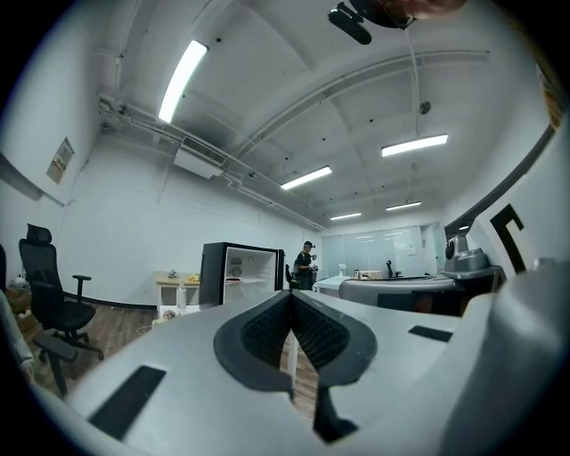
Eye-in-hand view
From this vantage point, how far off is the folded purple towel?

Folded purple towel not found

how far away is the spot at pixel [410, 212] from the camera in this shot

About 4.10 meters

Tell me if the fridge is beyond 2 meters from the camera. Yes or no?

No

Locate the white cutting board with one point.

No white cutting board visible

